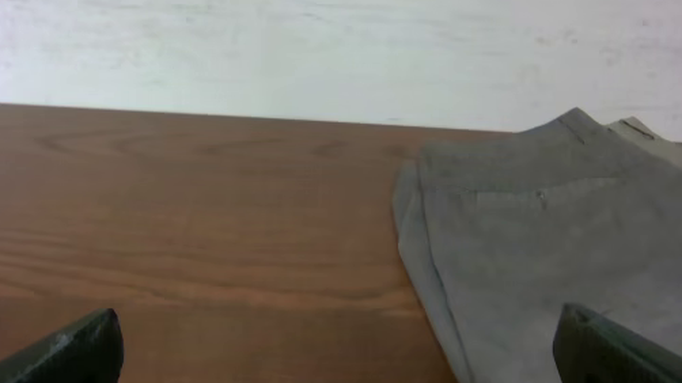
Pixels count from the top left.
closer to viewer the surface at <63, 177> vs the surface at <167, 72>	the surface at <63, 177>
camera-to-surface at <379, 48> distance	55 centimetres
dist the surface at <11, 171> to the surface at <63, 177>	6 centimetres
the surface at <169, 260> z-depth	36 centimetres
